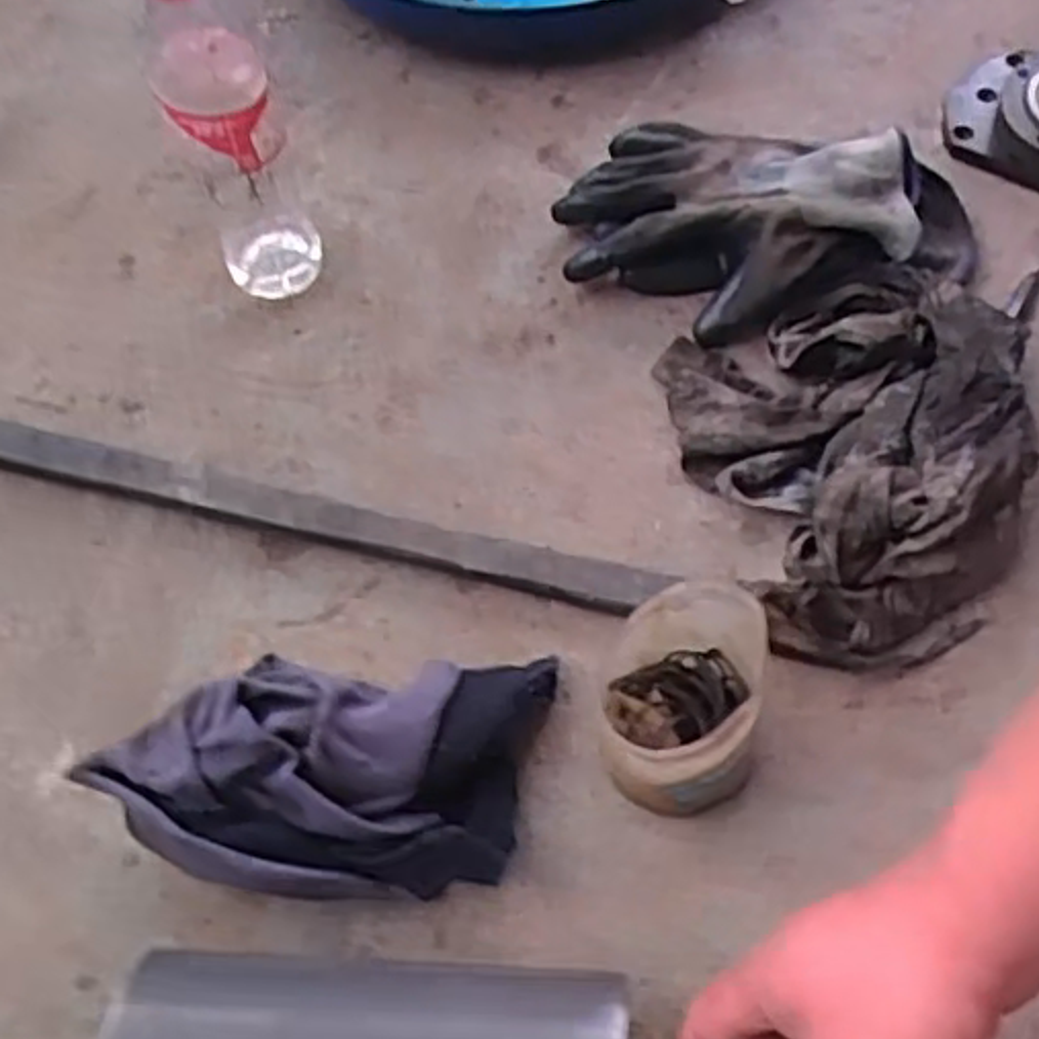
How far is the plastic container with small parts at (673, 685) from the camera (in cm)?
55.2
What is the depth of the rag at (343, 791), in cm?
55.7
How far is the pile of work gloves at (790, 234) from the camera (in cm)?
73.6
